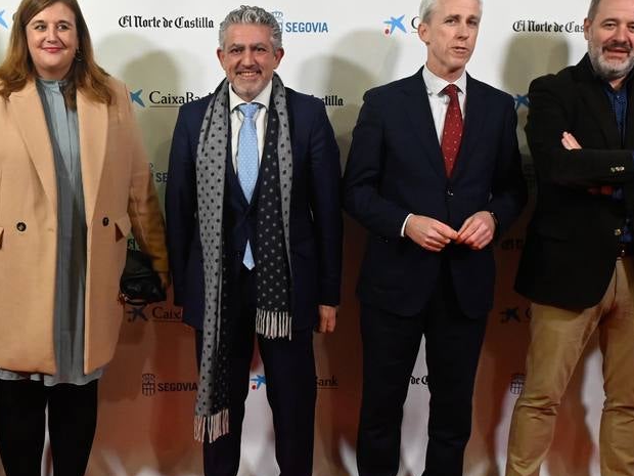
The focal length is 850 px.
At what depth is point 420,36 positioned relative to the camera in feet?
9.49

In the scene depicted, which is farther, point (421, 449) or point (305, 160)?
point (421, 449)

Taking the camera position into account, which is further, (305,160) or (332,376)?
(332,376)

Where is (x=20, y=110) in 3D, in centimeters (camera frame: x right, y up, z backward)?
(-91, 39, -257)

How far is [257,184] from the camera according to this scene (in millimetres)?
2772

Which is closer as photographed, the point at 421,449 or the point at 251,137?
the point at 251,137

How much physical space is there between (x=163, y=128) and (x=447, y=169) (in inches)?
42.6

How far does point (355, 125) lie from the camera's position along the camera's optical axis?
10.2ft

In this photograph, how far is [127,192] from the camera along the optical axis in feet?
9.15

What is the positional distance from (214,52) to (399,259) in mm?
1054

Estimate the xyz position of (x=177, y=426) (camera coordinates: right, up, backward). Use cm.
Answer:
(-55, -74, -329)

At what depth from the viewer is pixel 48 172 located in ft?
8.43

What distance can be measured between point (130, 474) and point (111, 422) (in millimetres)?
219

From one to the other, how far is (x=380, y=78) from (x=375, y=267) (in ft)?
2.63

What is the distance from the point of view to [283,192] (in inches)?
109

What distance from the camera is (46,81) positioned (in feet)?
8.75

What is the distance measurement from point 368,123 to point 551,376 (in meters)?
1.07

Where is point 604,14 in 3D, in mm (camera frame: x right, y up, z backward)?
(923, 717, -2833)

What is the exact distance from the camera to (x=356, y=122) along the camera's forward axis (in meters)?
3.12

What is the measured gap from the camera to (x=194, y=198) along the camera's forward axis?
2845 mm

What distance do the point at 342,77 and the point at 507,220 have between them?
2.78 ft
